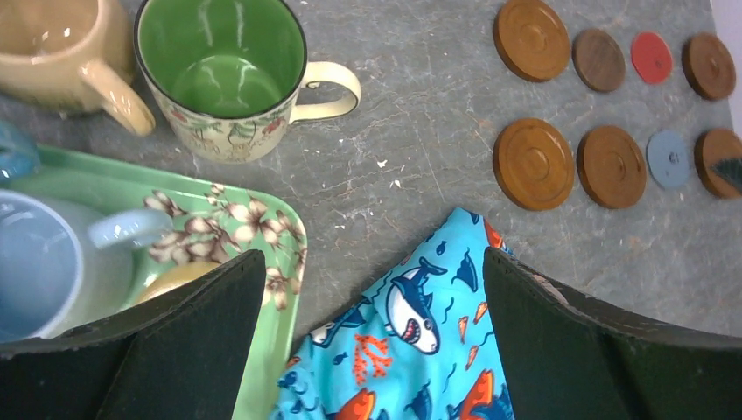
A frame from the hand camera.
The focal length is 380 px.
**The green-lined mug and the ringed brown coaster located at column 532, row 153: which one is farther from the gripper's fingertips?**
ringed brown coaster

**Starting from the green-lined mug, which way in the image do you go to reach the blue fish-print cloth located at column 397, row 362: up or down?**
down

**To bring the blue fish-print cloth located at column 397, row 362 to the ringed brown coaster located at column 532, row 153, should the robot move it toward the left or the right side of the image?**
right

